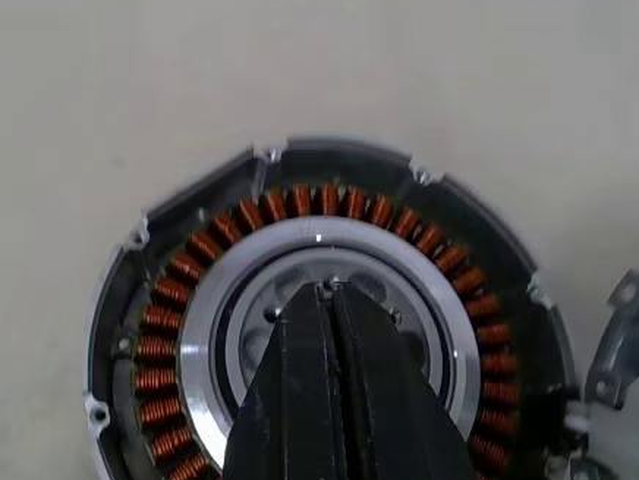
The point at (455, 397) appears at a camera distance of 0.108m.
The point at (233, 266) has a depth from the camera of 0.110m.
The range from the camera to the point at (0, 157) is 0.132m.
